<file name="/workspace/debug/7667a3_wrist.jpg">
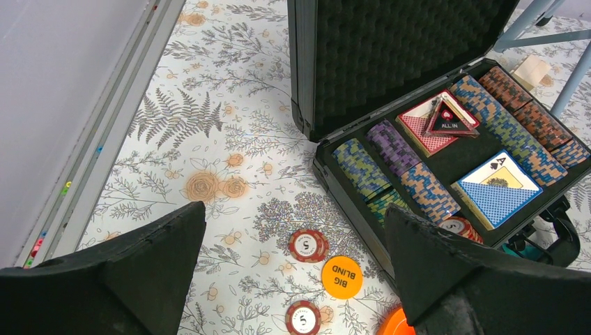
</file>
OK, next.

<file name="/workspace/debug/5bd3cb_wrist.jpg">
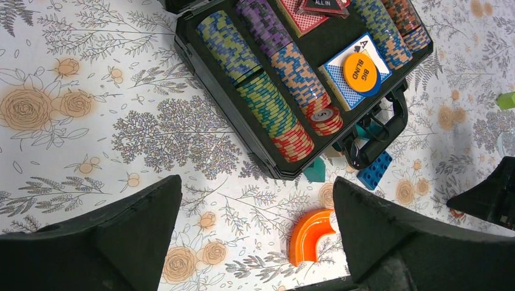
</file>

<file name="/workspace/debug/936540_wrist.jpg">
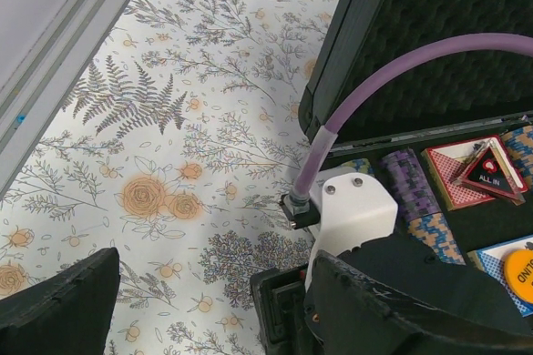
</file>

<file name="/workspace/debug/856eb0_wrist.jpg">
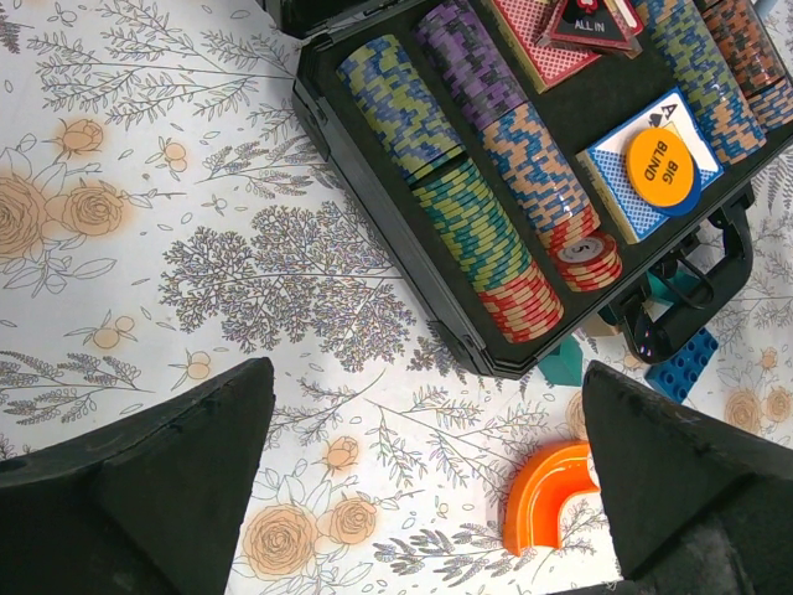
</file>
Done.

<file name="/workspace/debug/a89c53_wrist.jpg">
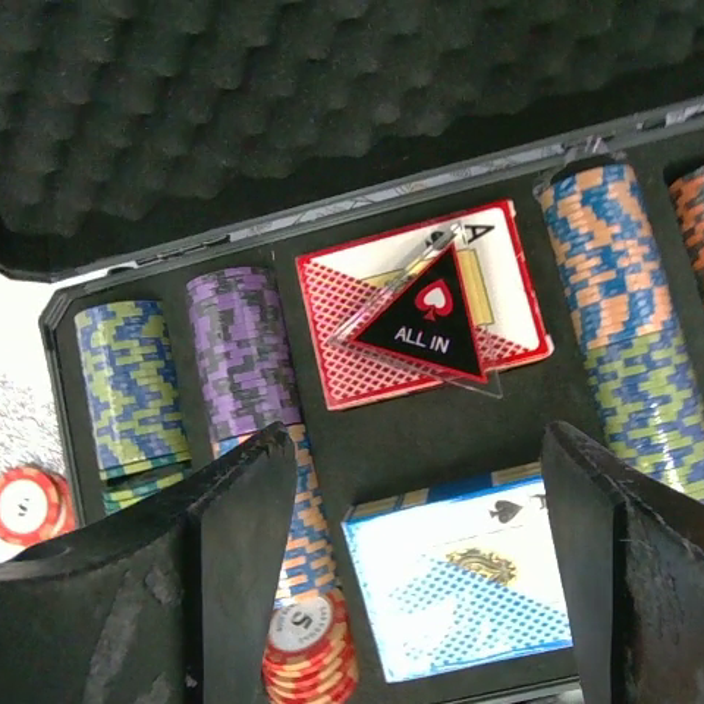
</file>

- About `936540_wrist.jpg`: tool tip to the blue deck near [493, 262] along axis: 11 cm
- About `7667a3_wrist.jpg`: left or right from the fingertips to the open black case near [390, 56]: Right
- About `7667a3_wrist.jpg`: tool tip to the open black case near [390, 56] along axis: 25 cm
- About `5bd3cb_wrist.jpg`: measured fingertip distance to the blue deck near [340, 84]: 21 cm
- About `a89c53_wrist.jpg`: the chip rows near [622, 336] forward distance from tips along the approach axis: 8 cm
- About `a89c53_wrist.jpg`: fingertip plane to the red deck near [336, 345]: 8 cm
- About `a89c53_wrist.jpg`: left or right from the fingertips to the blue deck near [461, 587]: Right
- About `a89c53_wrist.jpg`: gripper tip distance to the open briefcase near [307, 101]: 15 cm
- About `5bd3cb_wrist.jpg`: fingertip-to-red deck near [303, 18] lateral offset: Right by 5 cm
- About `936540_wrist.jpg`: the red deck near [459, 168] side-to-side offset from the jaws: Right by 24 cm
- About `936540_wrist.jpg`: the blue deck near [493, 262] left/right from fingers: Right by 25 cm
